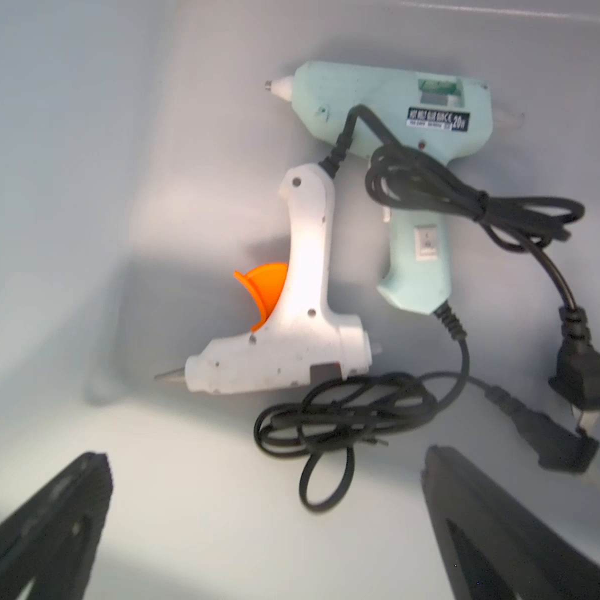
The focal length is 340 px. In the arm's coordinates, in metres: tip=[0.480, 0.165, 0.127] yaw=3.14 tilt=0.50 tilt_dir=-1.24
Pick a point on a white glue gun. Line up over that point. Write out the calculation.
White glue gun: at (300, 323)
Where the gripper would land: (298, 390)
Error right in the picture ≈ 0.001 m
Error up in the picture ≈ 0.035 m
Picture right, in the arm's axes = (cos(yaw), sin(yaw)) = (cos(3.14), sin(3.14)) = (-1.000, 0.002)
Picture up, in the arm's axes = (-sin(yaw), cos(yaw)) = (-0.002, -1.000)
Move = error right × picture right + error up × picture up = 0.001 × (-1.000, 0.002) + 0.035 × (-0.002, -1.000) = (-0.001, -0.035) m
Target = tip + move = (0.480, 0.165) + (-0.001, -0.035) = (0.479, 0.130) m
Length of the move = √((-0.001)² + (-0.035)²) = 0.035 m
Lined up before moving (within 0.02 m)? 0.035 ≥ 0.02, so no
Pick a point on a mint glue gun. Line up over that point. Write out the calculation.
Mint glue gun: at (394, 115)
Where the gripper would land: (298, 390)
Error right in the picture ≈ 0.046 m
Error up in the picture ≈ 0.129 m
Picture right, in the arm's axes = (cos(yaw), sin(yaw)) = (cos(3.14), sin(3.14)) = (-1.000, 0.002)
Picture up, in the arm's axes = (-sin(yaw), cos(yaw)) = (-0.002, -1.000)
Move = error right × picture right + error up × picture up = 0.046 × (-1.000, 0.002) + 0.129 × (-0.002, -1.000) = (-0.046, -0.129) m
Target = tip + move = (0.480, 0.165) + (-0.046, -0.129) = (0.434, 0.036) m
Length of the move = √((-0.046)² + (-0.129)²) = 0.137 m
Lined up before moving (within 0.02 m)? 0.137 ≥ 0.02, so no
